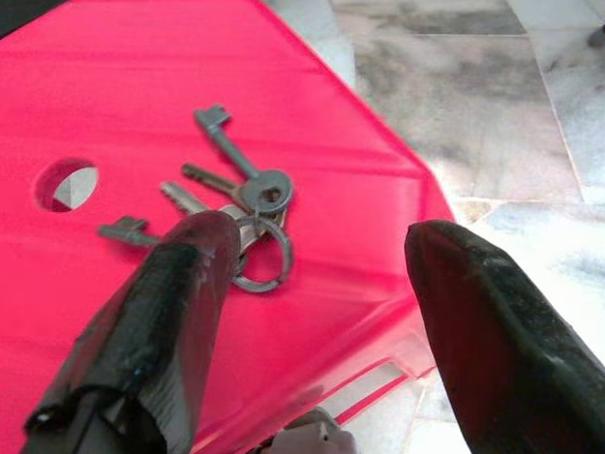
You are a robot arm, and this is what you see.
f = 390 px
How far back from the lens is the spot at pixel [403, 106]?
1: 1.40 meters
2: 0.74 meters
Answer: 2
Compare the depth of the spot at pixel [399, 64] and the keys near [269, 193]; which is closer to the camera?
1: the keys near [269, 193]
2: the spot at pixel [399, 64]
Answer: 1
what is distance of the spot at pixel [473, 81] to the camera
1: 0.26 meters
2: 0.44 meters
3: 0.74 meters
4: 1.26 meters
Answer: 3
